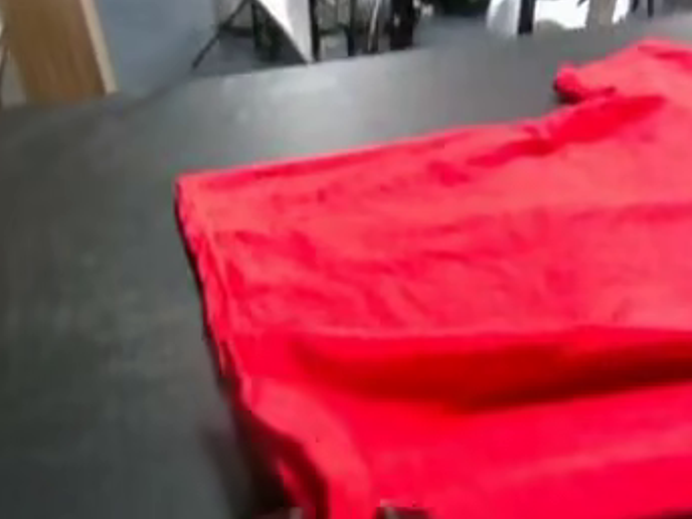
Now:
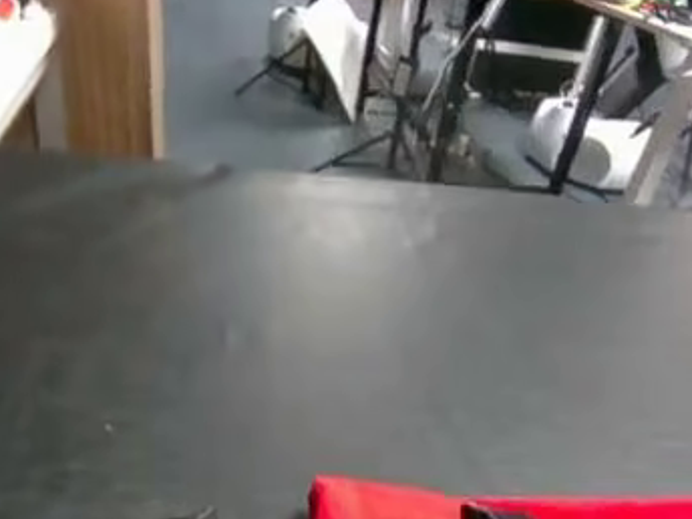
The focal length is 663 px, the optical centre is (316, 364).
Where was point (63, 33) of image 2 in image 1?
[8, 23]
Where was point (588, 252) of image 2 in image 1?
[485, 81]
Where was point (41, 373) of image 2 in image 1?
[36, 246]
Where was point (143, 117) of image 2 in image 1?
[96, 85]
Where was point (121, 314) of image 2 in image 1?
[91, 200]
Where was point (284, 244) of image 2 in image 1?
[217, 129]
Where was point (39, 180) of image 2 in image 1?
[7, 128]
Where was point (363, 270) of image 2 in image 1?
[285, 133]
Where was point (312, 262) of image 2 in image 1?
[242, 136]
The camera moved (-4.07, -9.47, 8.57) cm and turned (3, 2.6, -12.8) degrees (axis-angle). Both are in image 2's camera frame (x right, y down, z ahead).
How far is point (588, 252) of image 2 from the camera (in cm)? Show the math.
In image 1: (485, 81)
Lens distortion: small
Corrected for the turn = (485, 81) rotated by (-3, -2.6, 12.8) degrees = (503, 163)
Shift in y = 163 - 252 = -89 px
Pixels from centre = 163 - 364 = -201 px
Depth = (focal length × move down - pixels from centre × move ahead) / shift = (663 × (-9.47) - (-201) × 8.57) / (-89) = (-6278.61 - (-1722.57)) / (-89) = -4556.04 / (-89) = 51.2 cm
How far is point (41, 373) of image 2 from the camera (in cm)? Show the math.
In image 1: (36, 246)
Lens distortion: small
Corrected for the turn = (36, 246) rotated by (-3, -2.6, 12.8) degrees = (33, 217)
Shift in y = 217 - 373 = -156 px
Pixels from centre = 217 - 364 = -147 px
Depth = (focal length × move down - pixels from centre × move ahead) / shift = (663 × (-9.47) - (-147) × 8.57) / (-156) = (-6278.61 - (-1259.79)) / (-156) = -5018.82 / (-156) = 32.2 cm
